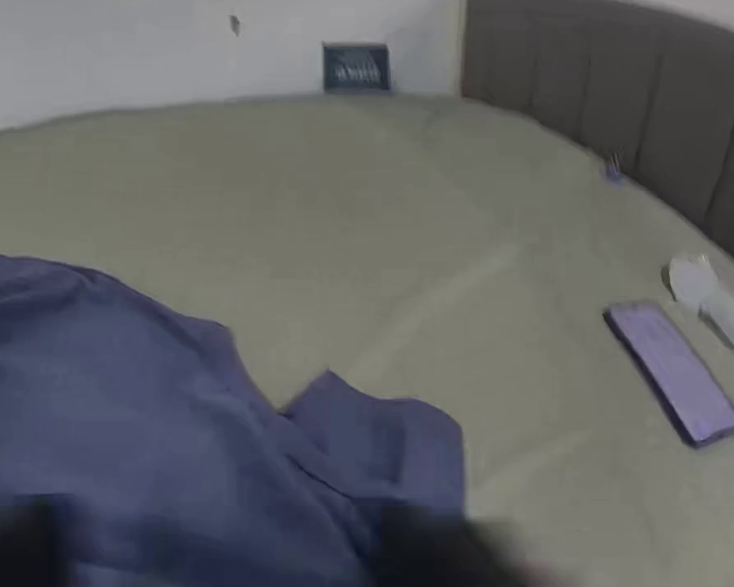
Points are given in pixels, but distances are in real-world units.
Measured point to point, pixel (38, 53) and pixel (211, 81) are 45.1cm apart.
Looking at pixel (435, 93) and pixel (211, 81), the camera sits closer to pixel (211, 81).
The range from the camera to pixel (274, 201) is 55.0cm.
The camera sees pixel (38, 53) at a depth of 83.4cm.
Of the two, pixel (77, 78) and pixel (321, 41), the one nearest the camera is pixel (77, 78).
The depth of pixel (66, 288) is 32.8cm.
